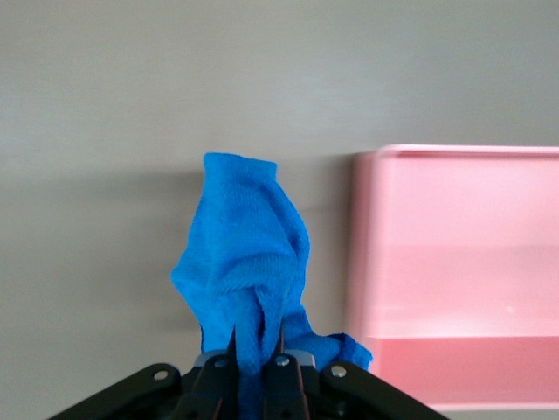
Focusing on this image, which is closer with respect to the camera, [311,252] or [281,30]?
[281,30]

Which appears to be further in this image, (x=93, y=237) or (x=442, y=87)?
(x=93, y=237)

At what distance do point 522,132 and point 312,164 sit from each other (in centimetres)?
21.8

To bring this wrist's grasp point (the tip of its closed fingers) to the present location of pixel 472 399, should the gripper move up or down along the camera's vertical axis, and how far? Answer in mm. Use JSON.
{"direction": "down", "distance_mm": 118}

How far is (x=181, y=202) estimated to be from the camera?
13.72 inches

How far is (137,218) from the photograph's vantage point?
0.350m

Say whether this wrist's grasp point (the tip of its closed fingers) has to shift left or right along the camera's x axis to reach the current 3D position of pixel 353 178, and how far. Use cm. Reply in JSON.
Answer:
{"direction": "right", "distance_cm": 8.5}

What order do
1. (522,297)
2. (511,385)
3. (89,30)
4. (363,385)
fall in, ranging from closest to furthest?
(363,385) < (89,30) < (511,385) < (522,297)

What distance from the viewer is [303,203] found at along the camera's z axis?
0.352 m

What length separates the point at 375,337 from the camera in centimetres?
39.2

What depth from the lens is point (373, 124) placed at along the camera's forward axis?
33.7 centimetres

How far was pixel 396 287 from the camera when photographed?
0.378 meters

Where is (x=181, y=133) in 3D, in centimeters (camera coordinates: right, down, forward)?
(-9.9, -7.7, 33.3)

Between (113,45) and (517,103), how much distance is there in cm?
39.7

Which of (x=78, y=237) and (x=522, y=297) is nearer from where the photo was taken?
(x=78, y=237)

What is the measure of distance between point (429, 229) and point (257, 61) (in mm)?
248

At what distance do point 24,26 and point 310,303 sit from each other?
387 mm

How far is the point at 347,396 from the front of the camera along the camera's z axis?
0.099 metres

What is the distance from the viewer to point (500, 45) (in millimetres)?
324

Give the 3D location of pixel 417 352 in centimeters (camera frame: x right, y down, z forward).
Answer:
(15.1, 15.7, 37.4)

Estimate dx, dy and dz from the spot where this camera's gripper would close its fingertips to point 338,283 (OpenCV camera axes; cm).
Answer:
(7.3, 2.0, 20.8)

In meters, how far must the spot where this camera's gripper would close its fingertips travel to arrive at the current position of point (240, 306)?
0.043

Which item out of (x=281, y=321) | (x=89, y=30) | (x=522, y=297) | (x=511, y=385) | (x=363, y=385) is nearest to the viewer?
(x=363, y=385)

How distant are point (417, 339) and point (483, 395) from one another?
0.276ft

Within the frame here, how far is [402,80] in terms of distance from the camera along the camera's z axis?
328mm

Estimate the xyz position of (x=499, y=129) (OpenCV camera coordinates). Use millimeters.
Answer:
(222, -83, 341)
